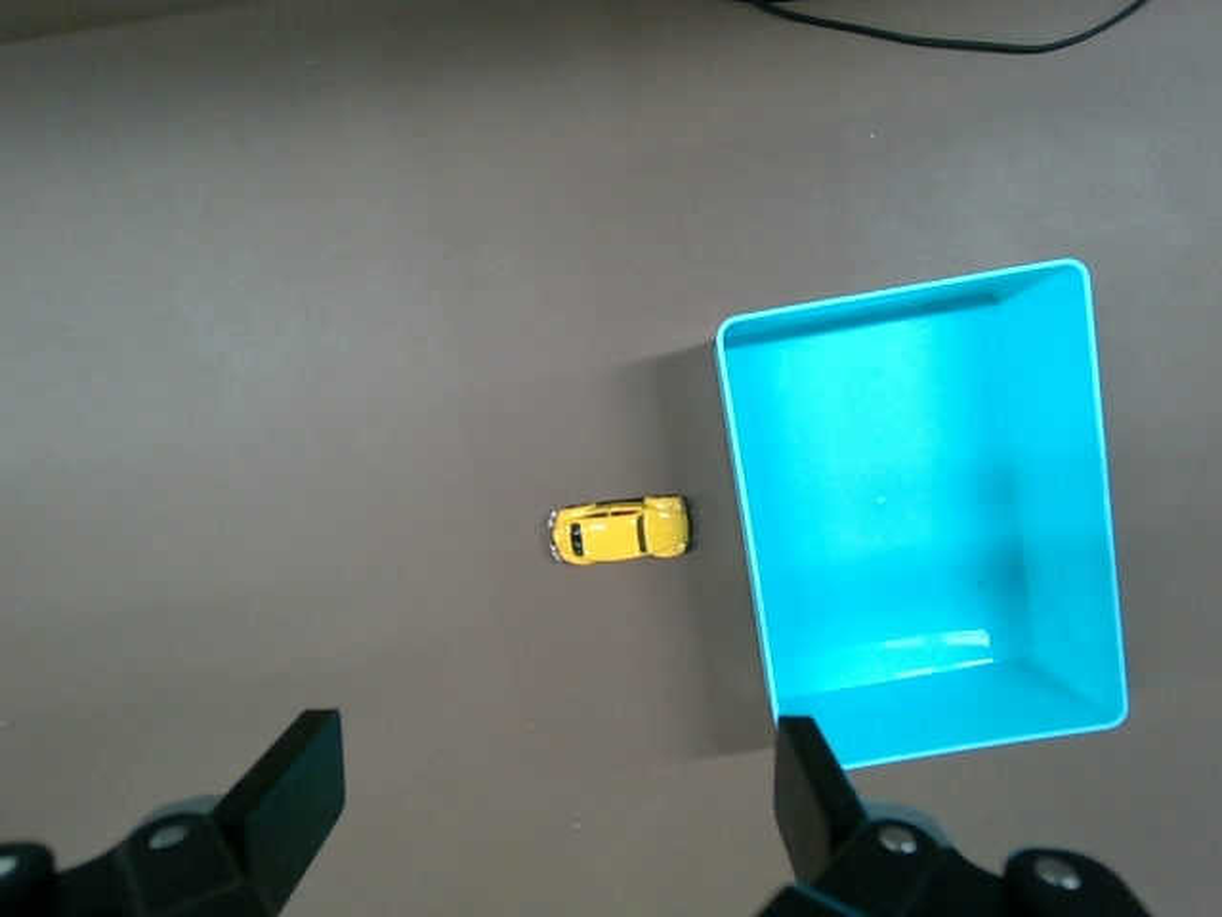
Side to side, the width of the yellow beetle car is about 0.044 m.
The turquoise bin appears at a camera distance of 0.574 m.
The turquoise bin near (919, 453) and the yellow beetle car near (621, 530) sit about 0.240 m from each other.
